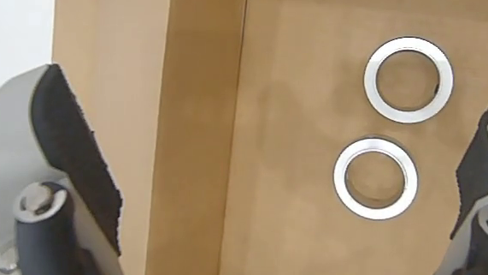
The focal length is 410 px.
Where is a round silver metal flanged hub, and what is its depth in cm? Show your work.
Pixel: (408, 44)
Edge pixels: (364, 80), (453, 80)
Apparent span = 453 − 364 = 89 px
Actual span ≈ 4.9 cm
Distance = focal length × actual span ÷ apparent span = 410 × 4.9 ÷ 89 = 22.6 cm
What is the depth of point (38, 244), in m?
0.072
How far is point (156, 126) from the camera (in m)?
0.238
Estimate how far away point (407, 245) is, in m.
0.253
